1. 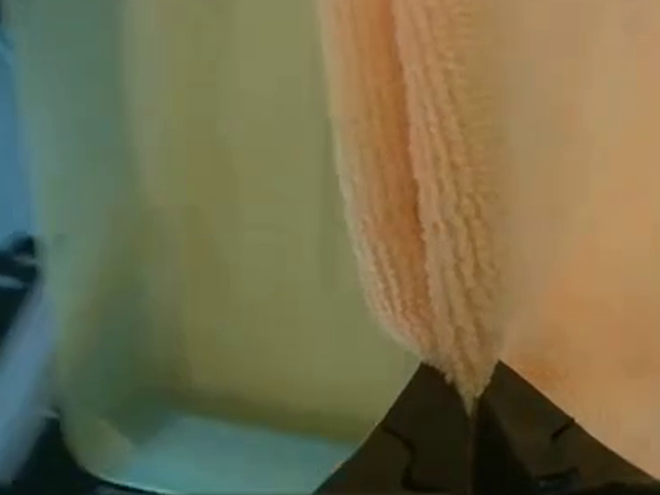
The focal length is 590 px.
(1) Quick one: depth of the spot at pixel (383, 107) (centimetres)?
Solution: 10.7 centimeters
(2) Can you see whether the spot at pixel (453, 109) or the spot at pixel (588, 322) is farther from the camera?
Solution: the spot at pixel (588, 322)
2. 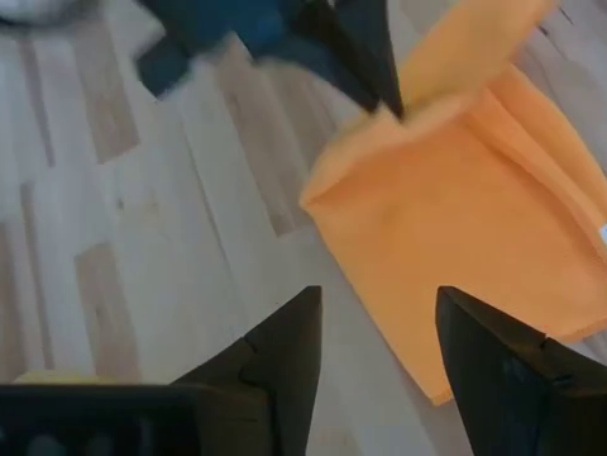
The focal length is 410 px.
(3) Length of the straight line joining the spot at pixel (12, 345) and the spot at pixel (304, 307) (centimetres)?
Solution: 38.2 centimeters
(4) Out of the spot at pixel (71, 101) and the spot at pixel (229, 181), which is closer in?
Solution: the spot at pixel (229, 181)
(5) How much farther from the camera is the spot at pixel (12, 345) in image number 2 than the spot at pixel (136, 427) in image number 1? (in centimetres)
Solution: 8.2 centimeters
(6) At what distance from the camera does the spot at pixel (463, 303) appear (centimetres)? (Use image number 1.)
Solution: 9.5 centimeters
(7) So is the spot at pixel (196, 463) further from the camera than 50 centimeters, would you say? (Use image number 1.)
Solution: no
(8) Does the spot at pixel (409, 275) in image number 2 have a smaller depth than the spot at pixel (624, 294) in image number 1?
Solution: no
